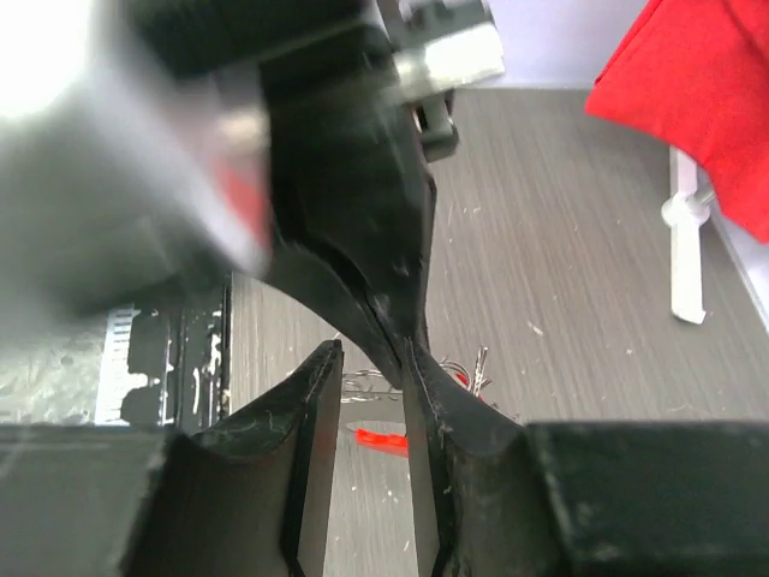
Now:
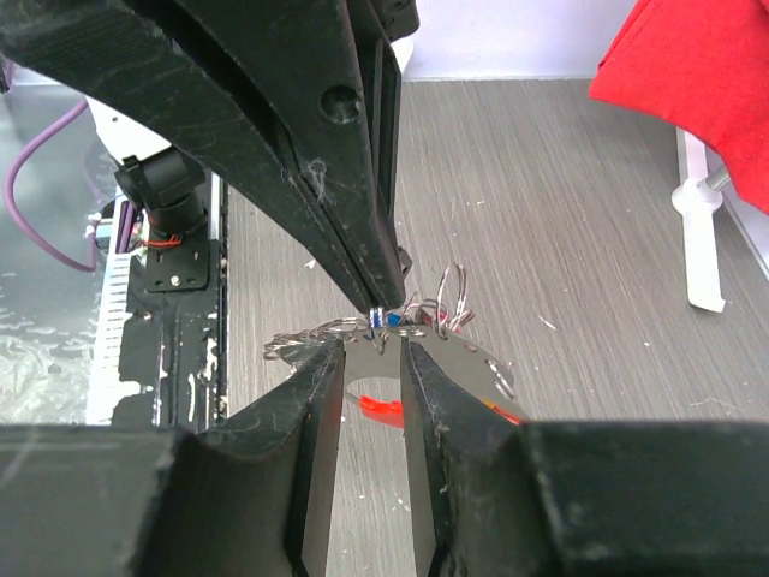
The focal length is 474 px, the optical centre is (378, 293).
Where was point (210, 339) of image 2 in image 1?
[215, 335]
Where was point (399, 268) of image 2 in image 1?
moved
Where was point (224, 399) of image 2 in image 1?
[226, 393]
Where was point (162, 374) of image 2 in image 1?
[169, 367]
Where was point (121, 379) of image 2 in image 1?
[130, 371]
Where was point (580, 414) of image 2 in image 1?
[563, 416]
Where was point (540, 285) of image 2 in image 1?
[530, 292]
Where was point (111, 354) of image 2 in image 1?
[120, 347]
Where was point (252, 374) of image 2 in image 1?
[254, 370]
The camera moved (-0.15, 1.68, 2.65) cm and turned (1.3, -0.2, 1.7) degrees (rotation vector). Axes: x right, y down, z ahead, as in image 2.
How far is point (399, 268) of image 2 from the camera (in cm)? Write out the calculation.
Same point in image 1: it moved, so can't triangulate
Estimated depth ~ 15.2 cm
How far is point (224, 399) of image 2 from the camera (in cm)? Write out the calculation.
Same point in image 1: (226, 393)
Lens distortion: small
With the camera's turn undone = (226, 393) rotated by (-1.3, 0.2, -1.7) degrees = (230, 409)
Parallax in y = 409 - 399 = 10 px
Pixels from centre = 409 - 293 = 116 px
Depth = (focal length * move down - pixels from centre * move ahead) / parallax = (474 * 1.68 - 116 * 2.65) / 10 = (796.32 - 307.4) / 10 = 488.92 / 10 = 48.9 cm
